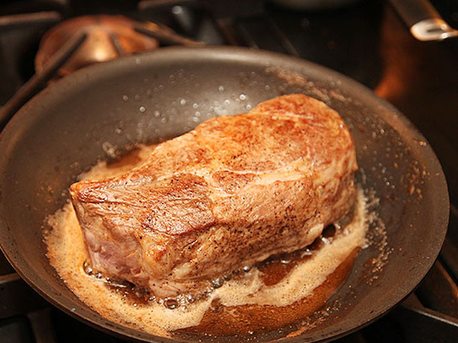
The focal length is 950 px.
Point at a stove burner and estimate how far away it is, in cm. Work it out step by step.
Position in the image: (96, 42)
Edge pixels: (38, 50), (157, 40)
Size in pixels = sqrt((157 - 38)**2 + (50 - 40)**2) = 119 px
True size ~ 9.0 cm
Depth = focal length * true size / size in pixels = 950 * 9.0 / 119 = 71.8 cm
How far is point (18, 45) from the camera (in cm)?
71.8
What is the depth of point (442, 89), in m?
0.69
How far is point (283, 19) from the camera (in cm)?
75.0
